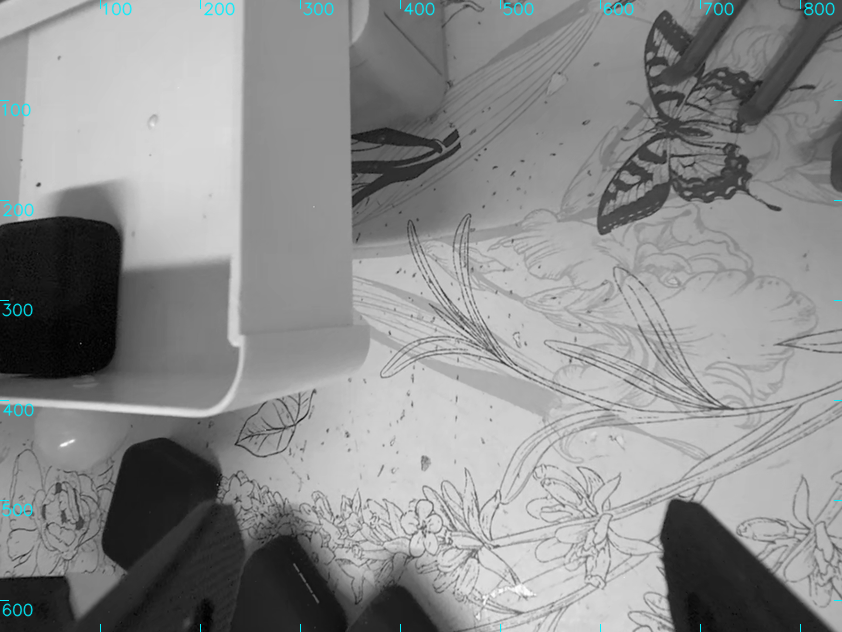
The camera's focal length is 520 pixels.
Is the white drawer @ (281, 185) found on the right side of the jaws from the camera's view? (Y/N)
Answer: N
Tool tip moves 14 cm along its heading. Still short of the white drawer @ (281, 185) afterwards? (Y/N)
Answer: N
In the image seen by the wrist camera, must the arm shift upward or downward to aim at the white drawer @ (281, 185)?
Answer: up
